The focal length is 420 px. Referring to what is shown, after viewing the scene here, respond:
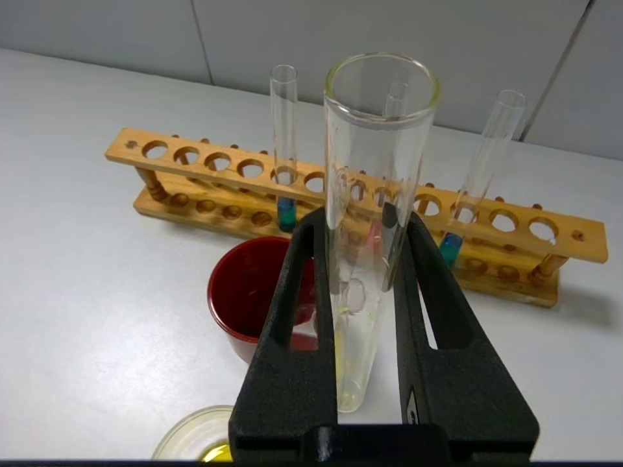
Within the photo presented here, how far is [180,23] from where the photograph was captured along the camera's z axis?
1.681 feet

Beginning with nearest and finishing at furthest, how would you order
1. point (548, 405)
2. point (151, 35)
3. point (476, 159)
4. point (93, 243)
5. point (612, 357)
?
point (476, 159), point (548, 405), point (612, 357), point (93, 243), point (151, 35)

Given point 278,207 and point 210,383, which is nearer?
point 210,383

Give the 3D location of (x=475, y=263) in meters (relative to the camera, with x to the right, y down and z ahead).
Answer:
(0.151, 0.027, 0.385)

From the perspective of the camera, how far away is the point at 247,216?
0.42m

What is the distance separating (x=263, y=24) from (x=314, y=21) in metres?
0.06

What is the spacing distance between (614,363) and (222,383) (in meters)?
0.32

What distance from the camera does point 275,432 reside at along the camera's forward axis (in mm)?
96

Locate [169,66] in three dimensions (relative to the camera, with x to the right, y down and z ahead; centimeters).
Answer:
(-19.1, -22.4, 57.3)

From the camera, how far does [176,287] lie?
0.39 metres

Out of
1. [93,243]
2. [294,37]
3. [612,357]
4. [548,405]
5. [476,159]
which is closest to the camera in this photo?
[476,159]

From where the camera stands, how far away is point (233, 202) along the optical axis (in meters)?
0.43

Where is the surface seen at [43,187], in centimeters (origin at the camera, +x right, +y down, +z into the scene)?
(-29.3, -5.0, 46.8)

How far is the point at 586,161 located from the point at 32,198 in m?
0.62

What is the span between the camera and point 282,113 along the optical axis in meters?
0.28

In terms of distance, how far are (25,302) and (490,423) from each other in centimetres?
41.8

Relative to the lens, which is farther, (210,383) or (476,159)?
(210,383)

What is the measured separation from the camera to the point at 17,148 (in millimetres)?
505

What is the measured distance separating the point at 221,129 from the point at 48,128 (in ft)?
0.70

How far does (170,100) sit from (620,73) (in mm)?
507

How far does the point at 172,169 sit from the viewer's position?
1.177ft

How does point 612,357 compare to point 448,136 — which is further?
point 448,136

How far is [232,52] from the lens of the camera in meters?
0.53
